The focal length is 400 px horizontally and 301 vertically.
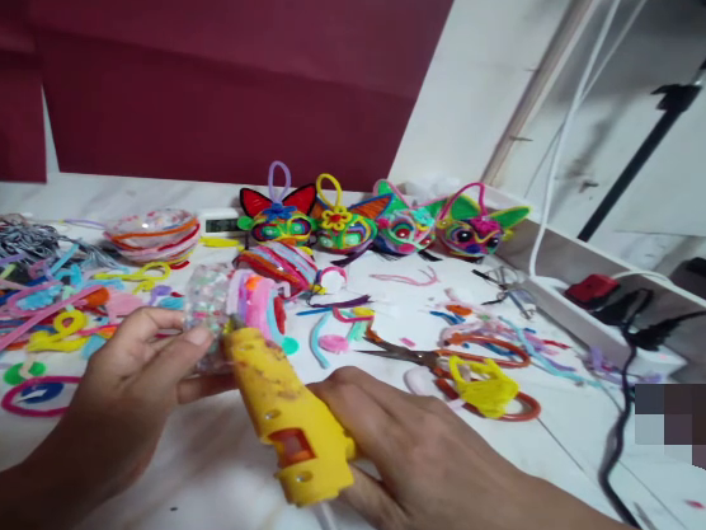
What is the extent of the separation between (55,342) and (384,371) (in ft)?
0.946

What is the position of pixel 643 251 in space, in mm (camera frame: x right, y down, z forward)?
(615, -38, 999)

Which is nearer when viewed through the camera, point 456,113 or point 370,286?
point 370,286

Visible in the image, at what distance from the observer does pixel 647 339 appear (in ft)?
1.442

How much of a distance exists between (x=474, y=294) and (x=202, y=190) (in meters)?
0.426

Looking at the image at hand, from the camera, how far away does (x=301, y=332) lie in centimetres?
39.9

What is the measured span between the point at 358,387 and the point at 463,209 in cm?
49.6

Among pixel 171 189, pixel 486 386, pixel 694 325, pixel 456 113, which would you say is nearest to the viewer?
pixel 486 386

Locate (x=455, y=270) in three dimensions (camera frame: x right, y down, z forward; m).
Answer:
(0.140, 0.011, 0.605)

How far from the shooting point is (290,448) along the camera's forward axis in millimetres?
165

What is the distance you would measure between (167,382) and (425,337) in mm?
297

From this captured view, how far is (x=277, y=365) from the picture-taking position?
0.636 ft

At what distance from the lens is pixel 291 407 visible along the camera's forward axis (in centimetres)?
17.5

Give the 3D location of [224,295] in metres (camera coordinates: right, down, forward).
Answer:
(-0.078, 0.024, 0.230)

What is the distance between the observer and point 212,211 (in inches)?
22.27

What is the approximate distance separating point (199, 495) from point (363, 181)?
1.945 ft

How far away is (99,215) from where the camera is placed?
55.1 centimetres

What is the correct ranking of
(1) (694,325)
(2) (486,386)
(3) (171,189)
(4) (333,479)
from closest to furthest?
(4) (333,479) < (2) (486,386) < (1) (694,325) < (3) (171,189)

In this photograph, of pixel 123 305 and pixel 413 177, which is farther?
pixel 413 177

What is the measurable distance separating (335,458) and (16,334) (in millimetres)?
293

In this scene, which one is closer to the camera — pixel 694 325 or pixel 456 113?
pixel 694 325

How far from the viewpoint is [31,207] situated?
1.676 feet

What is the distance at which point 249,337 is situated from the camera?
202 mm
